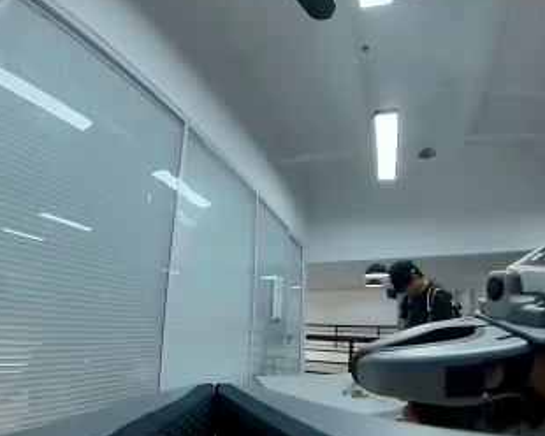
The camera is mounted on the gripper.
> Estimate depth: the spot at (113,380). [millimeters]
847 millimeters.
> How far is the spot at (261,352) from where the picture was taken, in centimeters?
224.2 centimeters.
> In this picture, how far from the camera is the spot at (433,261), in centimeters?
422.4 centimeters.
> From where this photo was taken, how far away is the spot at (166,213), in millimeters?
1357 millimeters.
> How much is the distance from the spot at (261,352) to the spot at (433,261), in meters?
3.446 meters.
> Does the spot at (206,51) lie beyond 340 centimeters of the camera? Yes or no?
No.
